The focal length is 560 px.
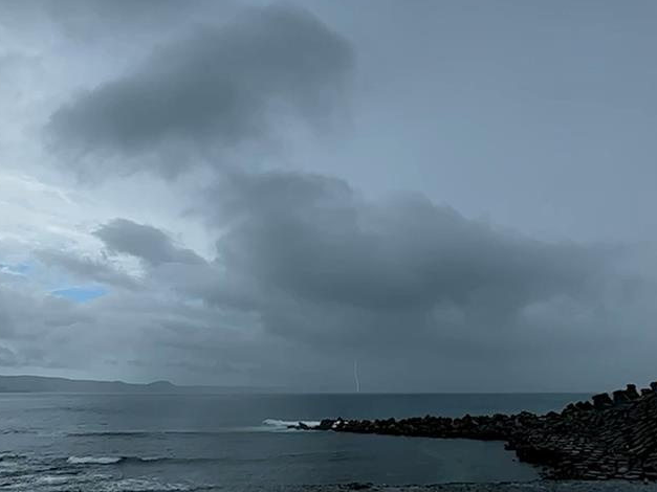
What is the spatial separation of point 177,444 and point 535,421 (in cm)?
2936

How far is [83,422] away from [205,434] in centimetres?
2730

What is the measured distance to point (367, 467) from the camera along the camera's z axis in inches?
1075

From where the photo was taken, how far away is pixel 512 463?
2746 centimetres

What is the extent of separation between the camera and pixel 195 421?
6988 cm

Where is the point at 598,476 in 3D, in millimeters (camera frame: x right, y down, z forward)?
(9227, 7947, 19335)

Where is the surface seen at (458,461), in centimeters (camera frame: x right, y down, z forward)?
(672, 1125, 2924)

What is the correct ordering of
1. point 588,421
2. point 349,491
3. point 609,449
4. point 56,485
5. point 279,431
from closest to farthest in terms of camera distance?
point 349,491 → point 56,485 → point 609,449 → point 588,421 → point 279,431

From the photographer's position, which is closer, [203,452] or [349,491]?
[349,491]

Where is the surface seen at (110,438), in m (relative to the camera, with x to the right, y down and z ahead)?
(-18.29, 16.23, 46.69)

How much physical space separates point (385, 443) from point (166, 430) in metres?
25.7

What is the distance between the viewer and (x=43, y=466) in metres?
28.2

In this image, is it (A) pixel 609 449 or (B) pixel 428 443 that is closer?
(A) pixel 609 449

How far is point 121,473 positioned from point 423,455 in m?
16.3

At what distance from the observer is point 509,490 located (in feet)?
31.5

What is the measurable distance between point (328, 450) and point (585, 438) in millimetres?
15705

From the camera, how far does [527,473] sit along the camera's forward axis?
23.3m

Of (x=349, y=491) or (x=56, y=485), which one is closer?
(x=349, y=491)

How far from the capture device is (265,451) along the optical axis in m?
35.8

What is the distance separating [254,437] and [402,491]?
40867 mm

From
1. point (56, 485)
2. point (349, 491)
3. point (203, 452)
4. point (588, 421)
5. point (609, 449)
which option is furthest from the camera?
point (588, 421)

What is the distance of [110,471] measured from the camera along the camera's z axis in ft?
86.4

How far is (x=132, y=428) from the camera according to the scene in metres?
58.4
